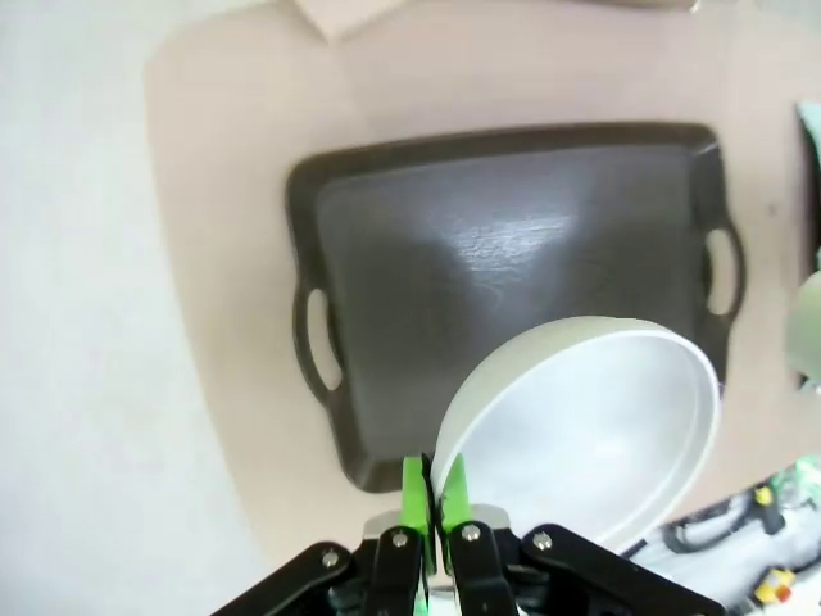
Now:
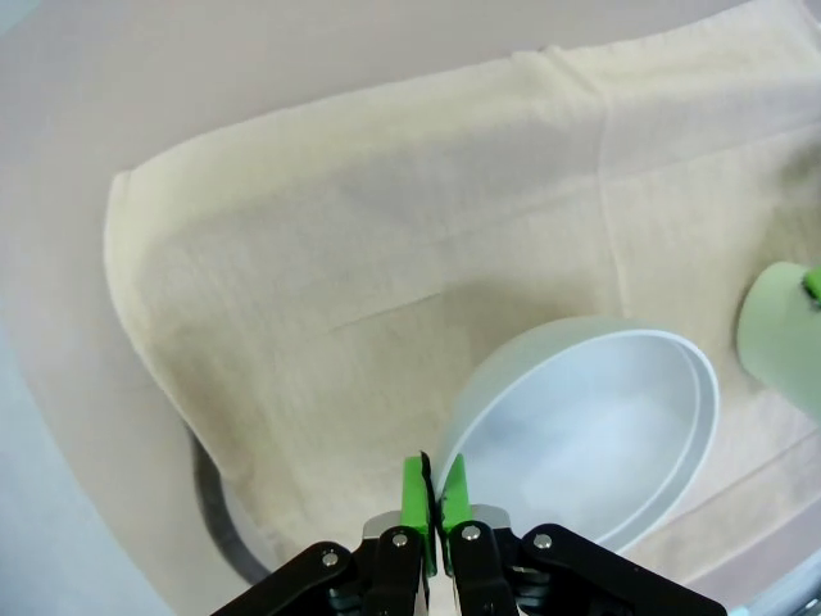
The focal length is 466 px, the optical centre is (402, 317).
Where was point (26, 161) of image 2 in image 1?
[201, 119]
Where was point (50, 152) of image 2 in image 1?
[219, 118]
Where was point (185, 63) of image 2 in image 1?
[303, 90]
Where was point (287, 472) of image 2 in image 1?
[318, 314]
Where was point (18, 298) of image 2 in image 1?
[178, 192]
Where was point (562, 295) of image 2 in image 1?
[479, 235]
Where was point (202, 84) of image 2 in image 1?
[311, 102]
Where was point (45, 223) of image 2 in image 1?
[208, 155]
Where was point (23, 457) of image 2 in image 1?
[143, 294]
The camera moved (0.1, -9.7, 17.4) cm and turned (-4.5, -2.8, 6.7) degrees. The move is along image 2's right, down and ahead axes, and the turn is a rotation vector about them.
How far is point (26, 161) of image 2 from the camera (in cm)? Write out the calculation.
Match in image 1: (201, 119)
Lens distortion: too large to triangulate
Depth by eye ≈ 14.9 cm
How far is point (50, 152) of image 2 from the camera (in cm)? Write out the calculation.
Match in image 1: (219, 118)
Lens distortion: too large to triangulate
Depth by eye ≈ 15.1 cm
